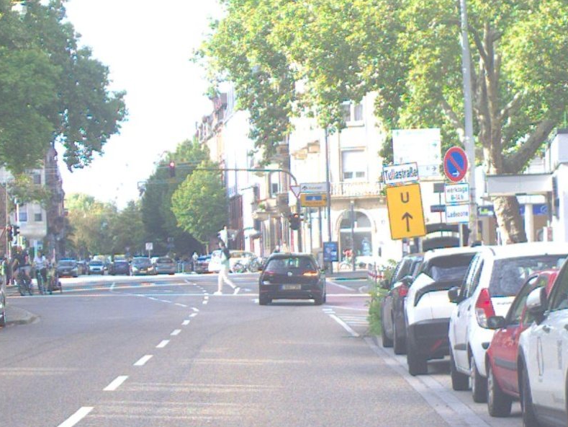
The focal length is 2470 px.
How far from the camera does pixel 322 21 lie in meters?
75.2

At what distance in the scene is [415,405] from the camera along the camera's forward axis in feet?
79.3

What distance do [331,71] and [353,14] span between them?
185 cm

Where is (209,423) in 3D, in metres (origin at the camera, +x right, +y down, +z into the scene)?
(-0.64, 1.81, 21.40)

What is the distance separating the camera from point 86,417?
2200cm

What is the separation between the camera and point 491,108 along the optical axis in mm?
75281

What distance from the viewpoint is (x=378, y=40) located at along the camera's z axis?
74806 mm

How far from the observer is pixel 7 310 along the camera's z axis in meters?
49.4

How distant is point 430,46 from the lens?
74.3 meters

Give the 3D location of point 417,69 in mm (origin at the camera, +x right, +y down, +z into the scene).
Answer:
(4052, -4320, 74895)

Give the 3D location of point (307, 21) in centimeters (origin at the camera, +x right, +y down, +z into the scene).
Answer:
(71, -576, 7507)

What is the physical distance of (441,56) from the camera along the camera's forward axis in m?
73.7

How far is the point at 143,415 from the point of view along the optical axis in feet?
72.8
